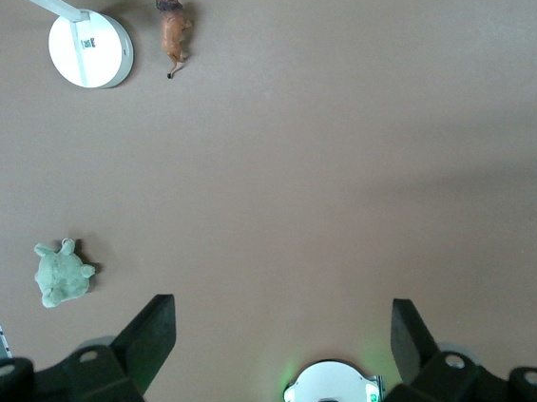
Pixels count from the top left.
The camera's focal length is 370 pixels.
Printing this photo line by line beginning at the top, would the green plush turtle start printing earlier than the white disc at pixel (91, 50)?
No.
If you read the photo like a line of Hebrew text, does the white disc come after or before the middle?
After.
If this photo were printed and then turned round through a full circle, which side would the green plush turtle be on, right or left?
Left.
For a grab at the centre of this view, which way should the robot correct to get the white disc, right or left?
Left.
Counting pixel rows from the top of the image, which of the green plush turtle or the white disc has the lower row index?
The white disc.
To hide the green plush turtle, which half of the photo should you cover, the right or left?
Left.
